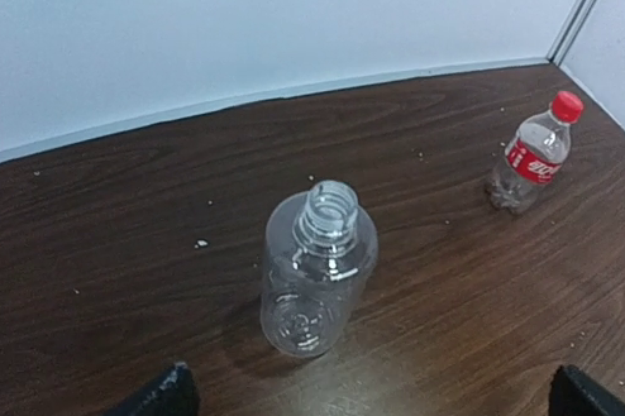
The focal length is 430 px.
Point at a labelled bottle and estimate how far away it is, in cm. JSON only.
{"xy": [320, 257], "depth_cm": 22.6}
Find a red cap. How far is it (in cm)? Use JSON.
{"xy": [567, 108], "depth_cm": 38.3}
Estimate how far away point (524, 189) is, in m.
0.449
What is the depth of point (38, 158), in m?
0.377
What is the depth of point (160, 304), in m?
0.321
